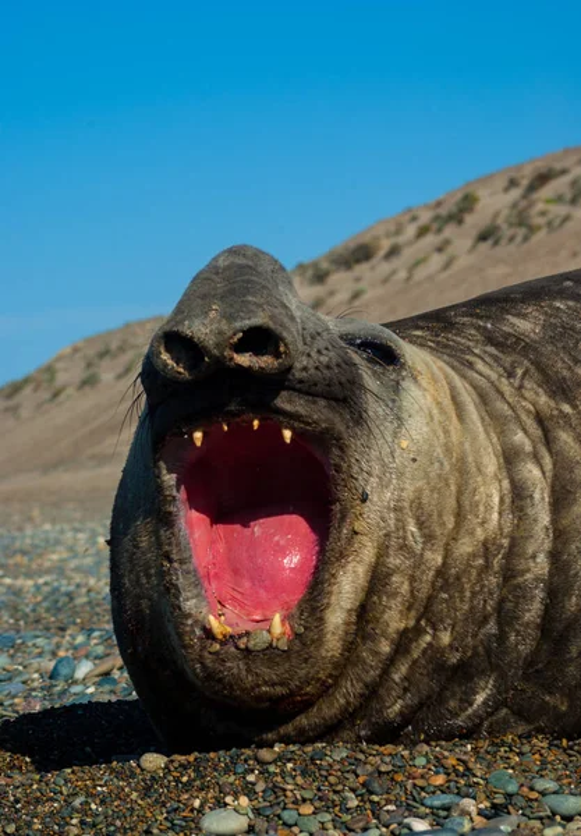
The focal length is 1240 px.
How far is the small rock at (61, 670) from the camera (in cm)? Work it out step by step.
Edge pixels: (50, 670), (75, 670)
Actual span ≈ 14.7 cm
Apparent span = 75 - 50 = 25 px
Distance from the camera = focal length × actual span / apparent span = 1240 × 14.7 / 25 = 729.1 cm
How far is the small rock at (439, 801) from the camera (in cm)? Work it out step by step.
Edge pixels: (422, 801), (460, 801)
Actual span ≈ 12.1 cm
Apparent span = 460 - 422 = 38 px
Distance from the camera = focal length × actual span / apparent span = 1240 × 12.1 / 38 = 394.8 cm
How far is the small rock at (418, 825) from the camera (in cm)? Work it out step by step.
Edge pixels: (402, 824), (430, 825)
Actual span ≈ 8.3 cm
Apparent span = √((430 - 402)² + (825 - 824)²) = 28 px
Distance from the camera = focal length × actual span / apparent span = 1240 × 8.3 / 28 = 367.6 cm
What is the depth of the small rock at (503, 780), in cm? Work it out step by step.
Edge pixels: (488, 776), (518, 790)
Actual span ≈ 10.8 cm
Apparent span = √((518 - 488)² + (790 - 776)²) = 33 px
Distance from the camera = focal length × actual span / apparent span = 1240 × 10.8 / 33 = 405.8 cm
